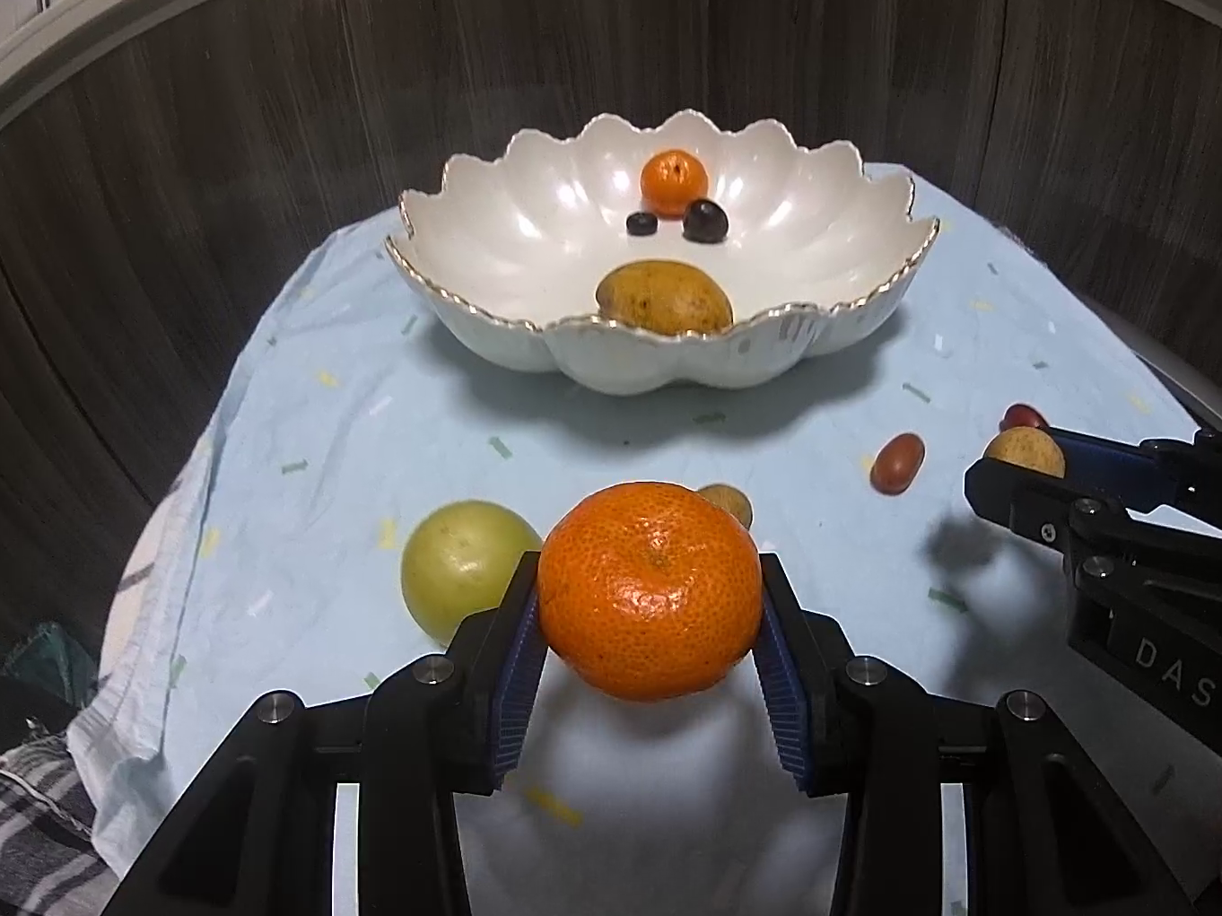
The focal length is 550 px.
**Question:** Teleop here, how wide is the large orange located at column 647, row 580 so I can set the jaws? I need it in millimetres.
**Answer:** about 42 millimetres

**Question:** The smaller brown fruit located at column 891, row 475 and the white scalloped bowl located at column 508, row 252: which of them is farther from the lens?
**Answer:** the white scalloped bowl

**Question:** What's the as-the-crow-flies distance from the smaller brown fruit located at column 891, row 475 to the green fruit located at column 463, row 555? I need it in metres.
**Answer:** about 0.155 metres

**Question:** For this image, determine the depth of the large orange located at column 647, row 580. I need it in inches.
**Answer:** about 3.6 inches

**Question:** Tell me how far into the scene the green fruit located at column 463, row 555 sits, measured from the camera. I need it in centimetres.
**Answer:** about 14.2 centimetres

